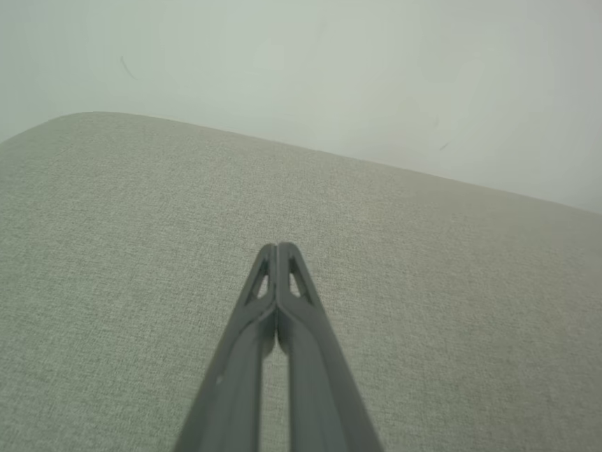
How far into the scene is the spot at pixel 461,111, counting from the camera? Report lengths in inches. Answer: Maybe 24.5 in.
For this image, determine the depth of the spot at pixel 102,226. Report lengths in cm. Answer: That's 25.2 cm.
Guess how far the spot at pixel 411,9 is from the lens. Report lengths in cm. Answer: It's 54.3 cm away.
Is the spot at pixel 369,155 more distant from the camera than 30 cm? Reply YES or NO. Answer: YES
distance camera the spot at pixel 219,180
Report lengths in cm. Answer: Somewhere near 33.6 cm.
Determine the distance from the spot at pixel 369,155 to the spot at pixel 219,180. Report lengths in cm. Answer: About 39.8 cm apart.
